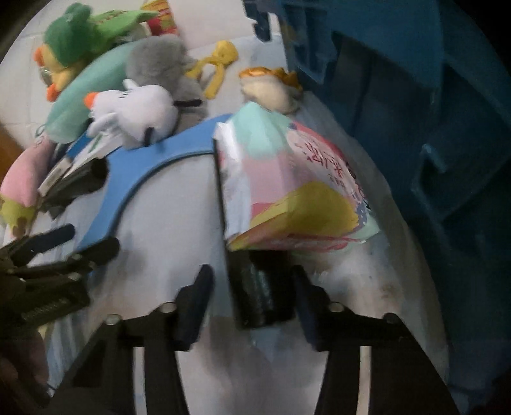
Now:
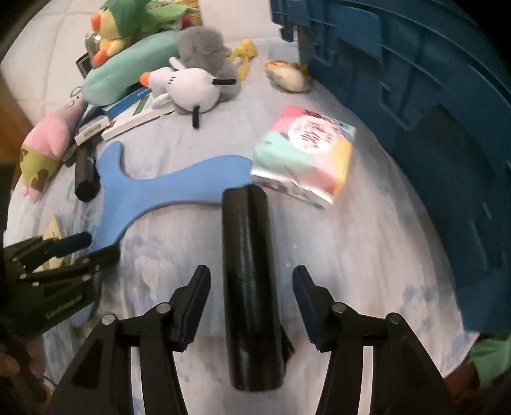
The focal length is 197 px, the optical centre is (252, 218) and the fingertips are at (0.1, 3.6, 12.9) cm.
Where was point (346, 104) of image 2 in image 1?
[350, 130]
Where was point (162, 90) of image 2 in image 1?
[107, 121]
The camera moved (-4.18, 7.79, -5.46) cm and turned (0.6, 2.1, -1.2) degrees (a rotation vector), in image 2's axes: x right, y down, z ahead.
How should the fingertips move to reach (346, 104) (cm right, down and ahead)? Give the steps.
Match in image 1: (350, 130)
Lens distortion: too large to triangulate
Depth by eye ≈ 21.7 cm
Right of the camera ≈ 13.0 cm
Down from the camera ≈ -15.7 cm
From the fingertips = (right, down, depth) - fingertips = (13.0, -15.7, 21.7) - (0.1, 3.6, 12.9) = (12.9, -19.3, 8.8) cm
Between the fingers? no
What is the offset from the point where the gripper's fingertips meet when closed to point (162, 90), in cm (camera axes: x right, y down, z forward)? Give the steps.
Match in image 1: (107, 121)
Lens distortion: too large to triangulate
Depth by eye ≈ 20.7 cm
Right of the camera ≈ -12.3 cm
Down from the camera ≈ -17.4 cm
From the fingertips = (right, down, depth) - fingertips = (-12.3, -17.4, 20.7) - (0.1, 3.6, 12.9) = (-12.4, -21.0, 7.8) cm
Between the fingers? no
